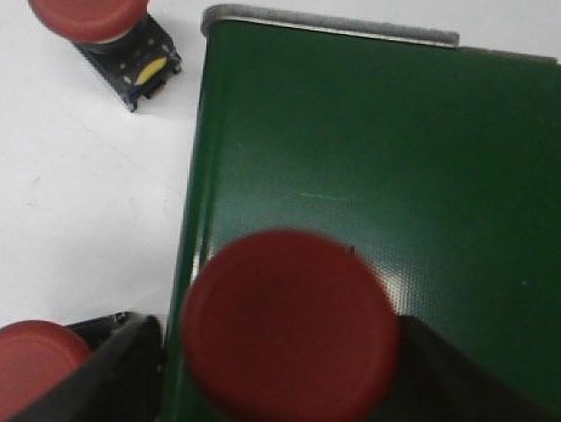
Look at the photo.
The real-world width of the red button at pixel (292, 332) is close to 4 centimetres.
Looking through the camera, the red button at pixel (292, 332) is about 11 centimetres away.
